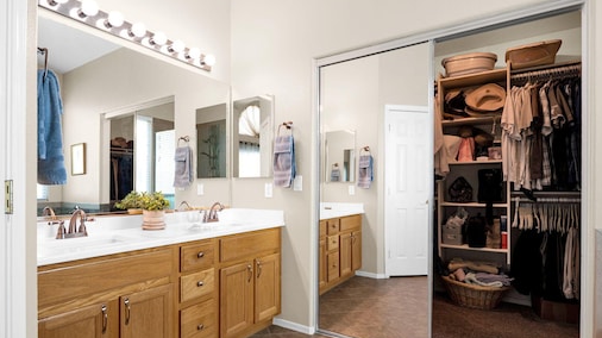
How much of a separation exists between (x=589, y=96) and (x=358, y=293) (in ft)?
6.20

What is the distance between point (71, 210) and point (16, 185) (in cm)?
110

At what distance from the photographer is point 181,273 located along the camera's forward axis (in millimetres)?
1919

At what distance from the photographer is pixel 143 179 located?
236 centimetres

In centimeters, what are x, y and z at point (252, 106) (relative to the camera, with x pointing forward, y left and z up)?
(299, 42, 54)

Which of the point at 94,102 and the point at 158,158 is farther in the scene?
the point at 158,158

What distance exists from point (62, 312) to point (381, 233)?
2027 millimetres

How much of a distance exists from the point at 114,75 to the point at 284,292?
203cm

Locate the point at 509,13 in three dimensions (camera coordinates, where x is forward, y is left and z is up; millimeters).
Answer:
(2104, -1171, 874)

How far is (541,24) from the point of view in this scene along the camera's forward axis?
3.35 meters

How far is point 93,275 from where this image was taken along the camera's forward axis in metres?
1.46

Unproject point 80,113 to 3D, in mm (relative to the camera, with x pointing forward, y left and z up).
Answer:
(1996, 1330, 333)

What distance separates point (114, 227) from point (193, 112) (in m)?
1.12

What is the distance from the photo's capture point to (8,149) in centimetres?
95

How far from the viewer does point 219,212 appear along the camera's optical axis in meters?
2.93

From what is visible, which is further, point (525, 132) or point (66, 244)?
point (525, 132)

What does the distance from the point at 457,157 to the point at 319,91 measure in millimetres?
1679

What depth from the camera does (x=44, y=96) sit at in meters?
1.73

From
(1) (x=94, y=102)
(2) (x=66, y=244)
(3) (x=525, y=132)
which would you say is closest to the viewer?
(2) (x=66, y=244)

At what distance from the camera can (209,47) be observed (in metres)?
2.96

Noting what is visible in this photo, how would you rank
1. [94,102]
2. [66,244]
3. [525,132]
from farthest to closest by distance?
1. [525,132]
2. [94,102]
3. [66,244]

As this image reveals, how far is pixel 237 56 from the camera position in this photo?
310 centimetres

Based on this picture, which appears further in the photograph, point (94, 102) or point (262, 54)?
point (262, 54)
